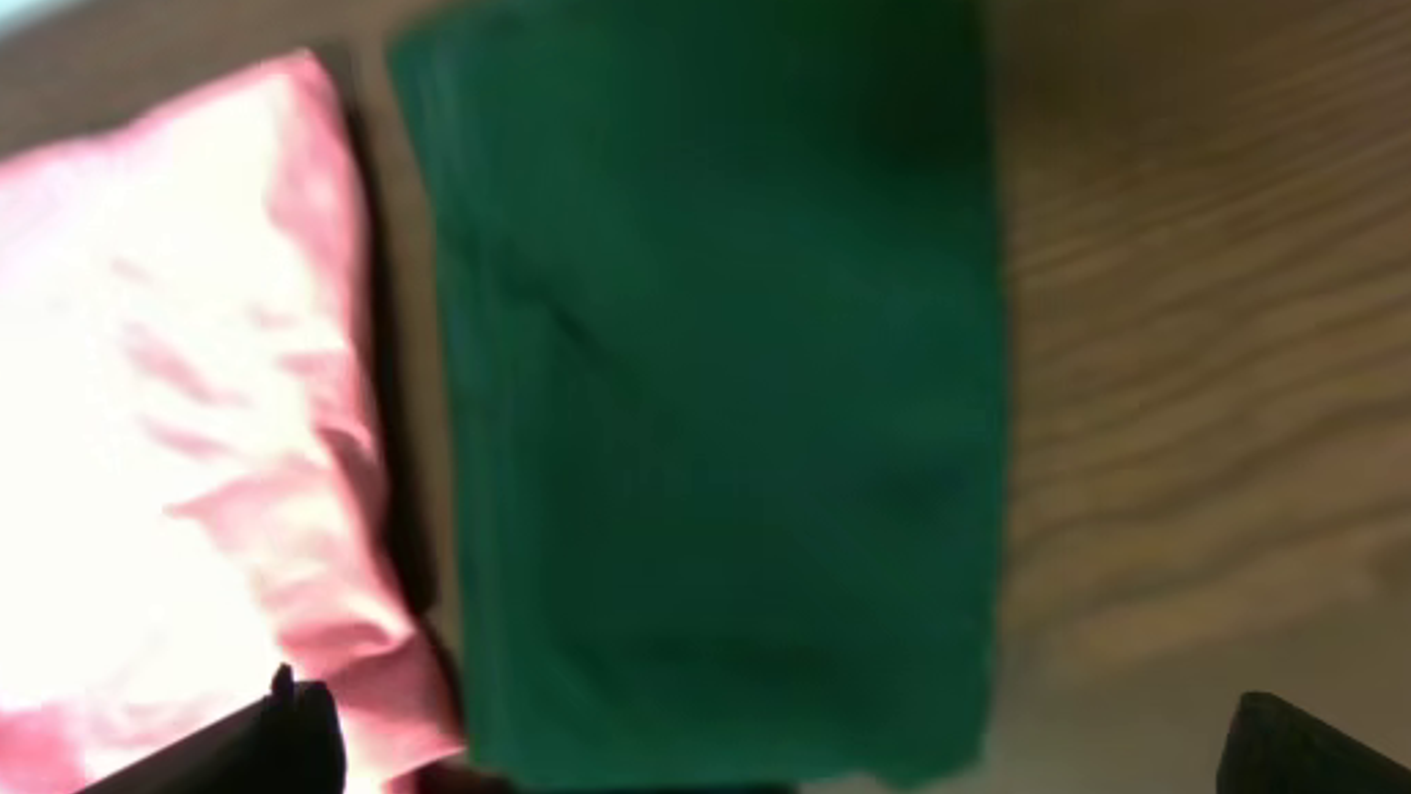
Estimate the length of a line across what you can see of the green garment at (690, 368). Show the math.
Physical size ≈ 15.6 cm
Edge pixels: (450, 388), (1003, 343)
Apparent size = √((1003 − 450)² + (388 − 343)²) = 555 px
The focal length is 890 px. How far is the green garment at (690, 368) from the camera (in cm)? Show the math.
Distance = focal length × physical size / apparent size = 890 × 15.6 / 555 = 25.0 cm
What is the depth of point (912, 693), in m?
0.241
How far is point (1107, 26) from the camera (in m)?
0.262
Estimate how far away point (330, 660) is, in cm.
26.8
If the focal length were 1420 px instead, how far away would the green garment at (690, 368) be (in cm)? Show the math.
Distance = focal length × physical size / apparent size = 1420 × 15.6 / 555 = 39.9 cm
